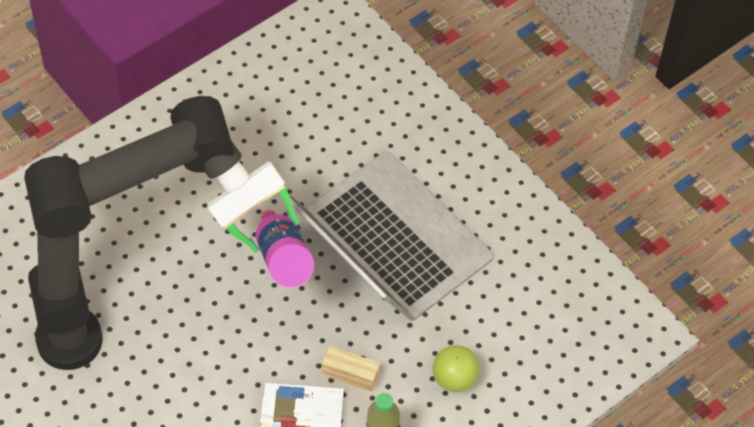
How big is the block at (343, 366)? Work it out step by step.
Actual size ~ 10.2 cm
Edges: (323, 360), (377, 378)
Size in the image = sqrt((377 - 323)**2 + (378 - 360)**2) = 57 px
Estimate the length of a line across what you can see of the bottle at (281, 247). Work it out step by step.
Actual size ~ 7.4 cm
Edges: (263, 257), (302, 237)
Size in the image = sqrt((302 - 263)**2 + (257 - 237)**2) = 44 px
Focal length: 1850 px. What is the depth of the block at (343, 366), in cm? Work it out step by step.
Distance = focal length * actual size / size in the image = 1850 * 10.2 / 57 = 331.1 cm
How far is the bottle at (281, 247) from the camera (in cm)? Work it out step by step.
Distance = focal length * actual size / size in the image = 1850 * 7.4 / 44 = 311.1 cm
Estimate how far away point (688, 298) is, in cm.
441.1
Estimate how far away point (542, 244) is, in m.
3.493
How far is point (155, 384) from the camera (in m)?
3.318
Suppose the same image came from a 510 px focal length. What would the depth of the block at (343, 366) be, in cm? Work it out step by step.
Distance = focal length * actual size / size in the image = 510 * 10.2 / 57 = 91.3 cm
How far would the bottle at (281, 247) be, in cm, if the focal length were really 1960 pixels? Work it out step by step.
Distance = focal length * actual size / size in the image = 1960 * 7.4 / 44 = 329.6 cm
